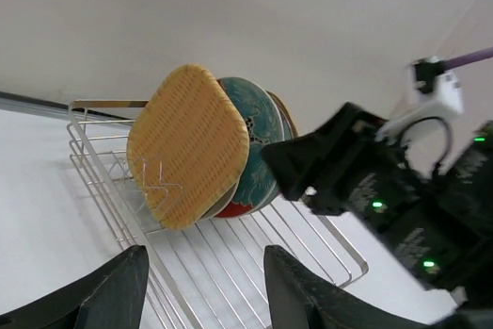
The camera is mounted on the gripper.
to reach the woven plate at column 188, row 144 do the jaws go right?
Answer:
Nope.
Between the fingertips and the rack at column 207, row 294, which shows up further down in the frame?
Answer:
In the frame, the rack at column 207, row 294 appears further down.
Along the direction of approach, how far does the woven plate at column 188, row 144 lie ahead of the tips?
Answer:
29.9cm.
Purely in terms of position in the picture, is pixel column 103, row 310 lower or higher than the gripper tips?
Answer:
Pixel column 103, row 310 is lower in the picture.
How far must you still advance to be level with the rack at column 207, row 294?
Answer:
15.5cm along the approach axis.
